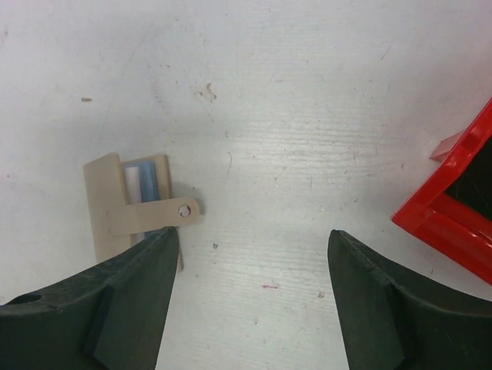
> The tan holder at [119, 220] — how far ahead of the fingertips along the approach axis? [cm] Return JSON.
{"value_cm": 7.8}
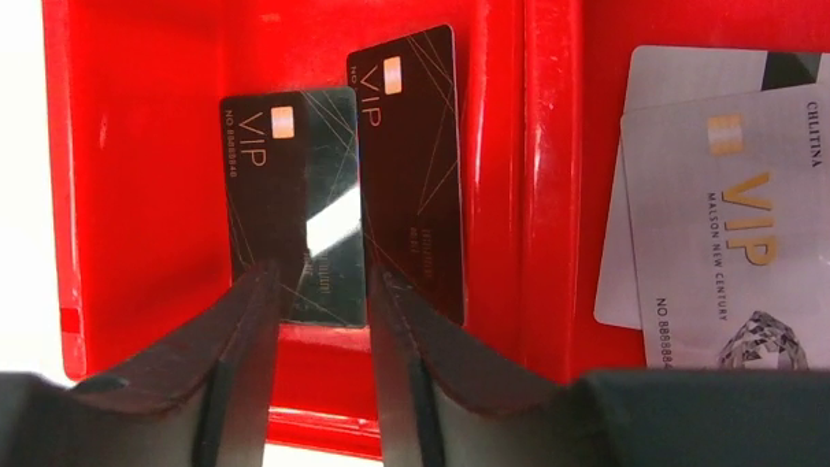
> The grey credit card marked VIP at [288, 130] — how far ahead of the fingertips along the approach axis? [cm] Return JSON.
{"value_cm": 7.8}
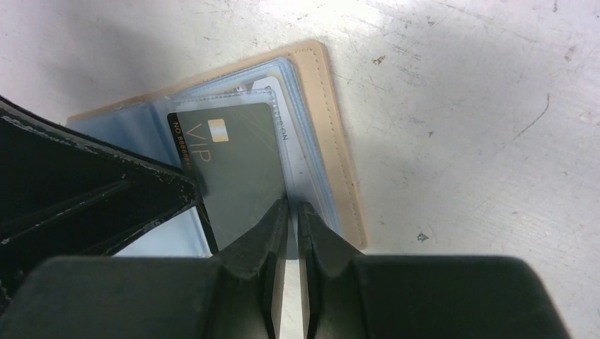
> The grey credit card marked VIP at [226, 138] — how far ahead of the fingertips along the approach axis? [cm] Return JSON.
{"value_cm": 2.3}
